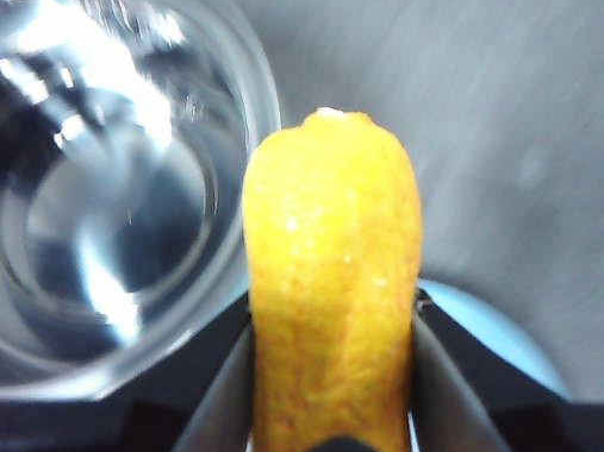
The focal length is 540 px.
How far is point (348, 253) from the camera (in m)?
0.097
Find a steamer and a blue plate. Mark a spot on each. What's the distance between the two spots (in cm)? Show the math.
Steamer: at (75, 186), depth ≈ 34.2 cm
Blue plate: at (503, 341), depth ≈ 32.0 cm
Difference in the image plane ≈ 28.0 cm
Depth difference = 34.2 - 32.0 = 2.2 cm
Distance = √(difference in the image plane² + depth difference²) = √(28.0² + 2.2²) = 28.1 cm
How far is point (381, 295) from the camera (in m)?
0.100
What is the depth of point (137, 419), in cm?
6.2
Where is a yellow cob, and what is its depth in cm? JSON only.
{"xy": [330, 293], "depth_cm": 9.6}
